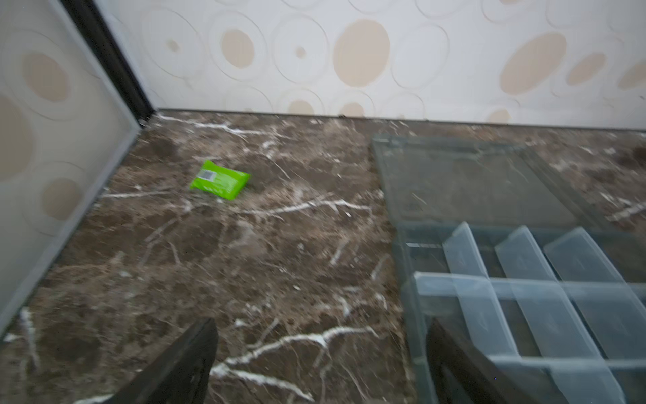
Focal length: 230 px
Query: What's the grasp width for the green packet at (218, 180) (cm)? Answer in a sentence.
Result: To fit around the green packet at (218, 180), the fingers should spread 3.8 cm.
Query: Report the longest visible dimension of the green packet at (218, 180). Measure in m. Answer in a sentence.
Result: Lengthwise, the green packet at (218, 180) comes in at around 0.067 m.
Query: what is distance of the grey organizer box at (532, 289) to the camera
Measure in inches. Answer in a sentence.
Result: Measured from the camera, the grey organizer box at (532, 289) is 9.4 in away.
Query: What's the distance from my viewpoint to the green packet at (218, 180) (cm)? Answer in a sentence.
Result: The camera is separated from the green packet at (218, 180) by 32.6 cm.
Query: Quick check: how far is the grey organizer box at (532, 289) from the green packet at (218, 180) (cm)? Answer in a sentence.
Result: Going straight from the grey organizer box at (532, 289) to the green packet at (218, 180) covers 39.8 cm.
